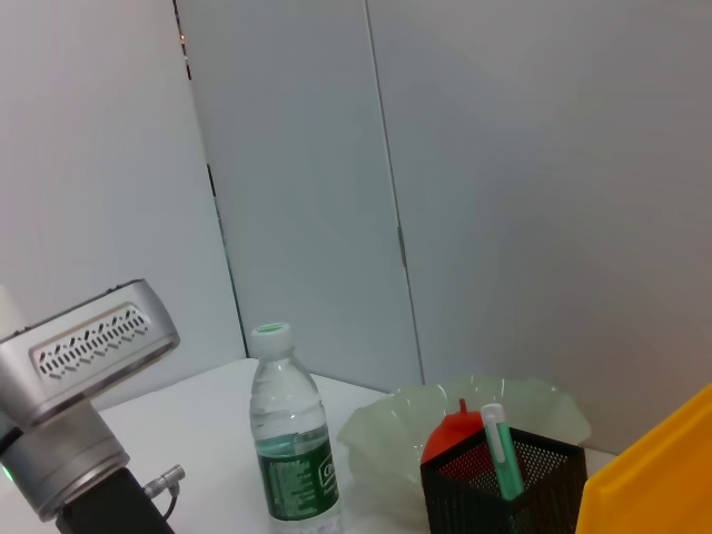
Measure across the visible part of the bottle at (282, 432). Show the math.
Actual span ≈ 5.7 cm
Edges: (254, 437), (326, 425)
Apparent span = sqrt((326 - 254)^2 + (437 - 425)^2) = 73 px
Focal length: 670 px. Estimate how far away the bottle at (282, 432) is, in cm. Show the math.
Depth = focal length * actual span / apparent span = 670 * 5.7 / 73 = 52.3 cm
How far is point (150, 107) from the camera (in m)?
0.98
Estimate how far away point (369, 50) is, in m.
0.71
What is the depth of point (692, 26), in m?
0.47
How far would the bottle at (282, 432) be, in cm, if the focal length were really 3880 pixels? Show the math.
Depth = focal length * actual span / apparent span = 3880 * 5.7 / 73 = 303.0 cm
